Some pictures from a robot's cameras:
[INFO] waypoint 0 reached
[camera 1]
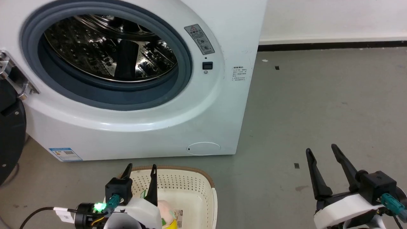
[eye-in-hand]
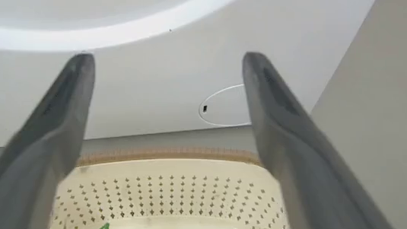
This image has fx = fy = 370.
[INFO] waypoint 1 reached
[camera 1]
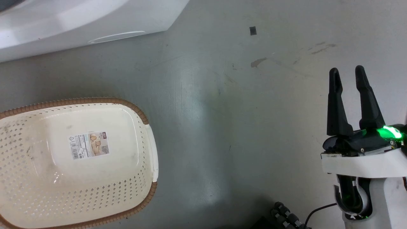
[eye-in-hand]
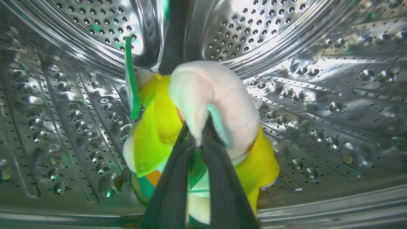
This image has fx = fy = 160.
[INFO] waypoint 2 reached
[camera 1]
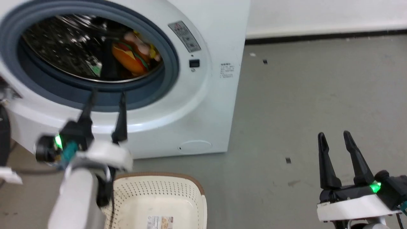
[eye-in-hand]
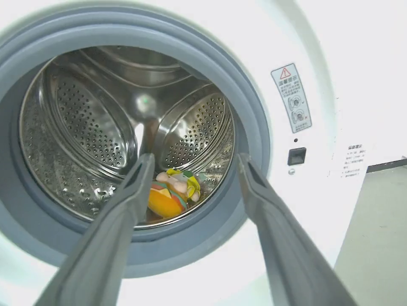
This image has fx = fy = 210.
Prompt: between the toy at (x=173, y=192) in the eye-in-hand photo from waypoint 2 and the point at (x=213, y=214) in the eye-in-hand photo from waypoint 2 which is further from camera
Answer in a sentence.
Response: The more distant is the toy at (x=173, y=192) in the eye-in-hand photo from waypoint 2.

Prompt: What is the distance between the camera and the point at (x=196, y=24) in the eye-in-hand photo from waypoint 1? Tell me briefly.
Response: Roughly 26.6 cm.

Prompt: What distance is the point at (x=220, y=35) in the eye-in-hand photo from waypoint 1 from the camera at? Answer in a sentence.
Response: I'd estimate 28.0 cm.

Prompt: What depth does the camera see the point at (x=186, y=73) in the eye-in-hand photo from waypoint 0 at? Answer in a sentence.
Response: It's 43.2 cm away.

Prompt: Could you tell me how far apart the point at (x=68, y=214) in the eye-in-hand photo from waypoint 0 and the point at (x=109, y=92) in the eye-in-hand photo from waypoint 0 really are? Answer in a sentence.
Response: That's roughly 14.8 cm.

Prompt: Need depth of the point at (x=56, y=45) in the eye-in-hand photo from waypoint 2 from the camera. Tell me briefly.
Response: 16.7 cm.

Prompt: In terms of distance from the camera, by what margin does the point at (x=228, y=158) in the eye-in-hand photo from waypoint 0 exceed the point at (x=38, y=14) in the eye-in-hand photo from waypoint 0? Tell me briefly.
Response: Looks like 6.4 cm.

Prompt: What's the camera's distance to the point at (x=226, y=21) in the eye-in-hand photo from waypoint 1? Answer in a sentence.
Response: The camera is 26.9 cm from the point at (x=226, y=21) in the eye-in-hand photo from waypoint 1.

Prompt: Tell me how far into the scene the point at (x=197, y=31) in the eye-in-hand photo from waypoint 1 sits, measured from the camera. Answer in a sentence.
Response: Its depth is about 27.5 cm.

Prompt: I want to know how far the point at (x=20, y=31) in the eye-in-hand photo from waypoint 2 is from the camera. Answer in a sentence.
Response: The camera is 16.0 cm from the point at (x=20, y=31) in the eye-in-hand photo from waypoint 2.

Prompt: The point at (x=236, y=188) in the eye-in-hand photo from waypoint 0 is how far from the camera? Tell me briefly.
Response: 44.6 cm or so.

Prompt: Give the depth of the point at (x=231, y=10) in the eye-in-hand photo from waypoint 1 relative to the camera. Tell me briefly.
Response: Maybe 26.0 cm.

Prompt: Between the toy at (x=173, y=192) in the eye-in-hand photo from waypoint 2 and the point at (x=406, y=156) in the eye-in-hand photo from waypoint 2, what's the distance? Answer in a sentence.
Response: That's roughly 121.7 cm.

